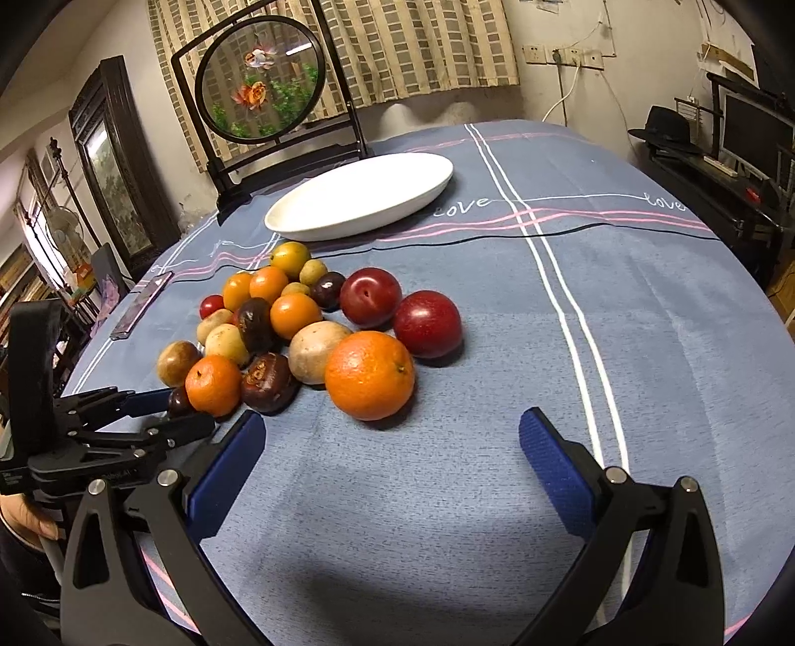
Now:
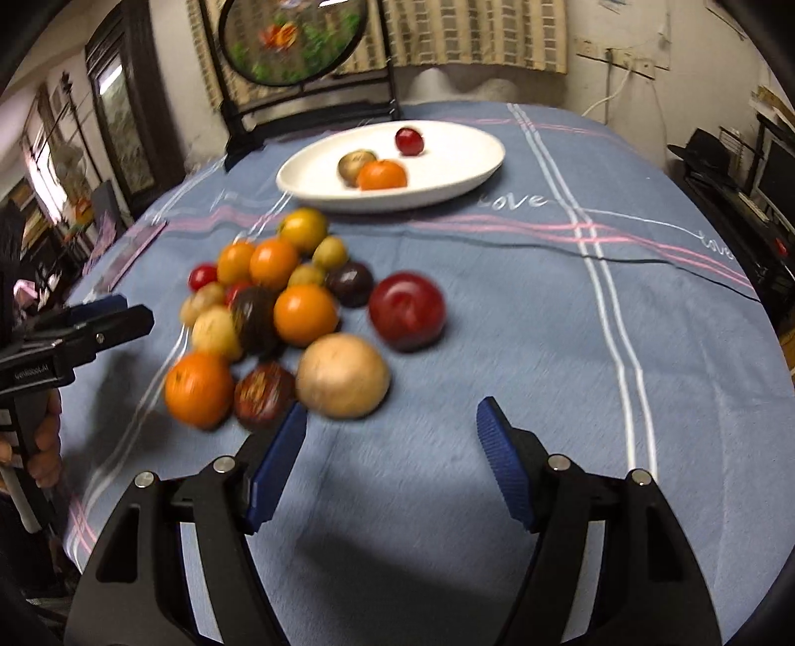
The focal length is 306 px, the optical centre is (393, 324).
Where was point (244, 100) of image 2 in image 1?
[227, 157]
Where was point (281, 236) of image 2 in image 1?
[272, 265]
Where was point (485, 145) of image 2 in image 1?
[437, 165]
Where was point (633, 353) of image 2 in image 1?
[574, 301]
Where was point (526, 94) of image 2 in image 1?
[486, 112]
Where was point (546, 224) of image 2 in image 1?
[491, 219]
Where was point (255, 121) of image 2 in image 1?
[240, 175]
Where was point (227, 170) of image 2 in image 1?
[221, 223]
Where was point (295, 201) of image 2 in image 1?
[282, 240]
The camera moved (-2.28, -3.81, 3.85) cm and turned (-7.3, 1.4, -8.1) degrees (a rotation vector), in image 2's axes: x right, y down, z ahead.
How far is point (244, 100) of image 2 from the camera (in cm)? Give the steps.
Same point in image 1: (227, 157)
Lens distortion: too large to triangulate
Estimated depth ≈ 89.7 cm
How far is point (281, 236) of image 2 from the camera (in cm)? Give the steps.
Same point in image 1: (272, 265)
Lens distortion: too large to triangulate
Estimated depth ≈ 22.0 cm
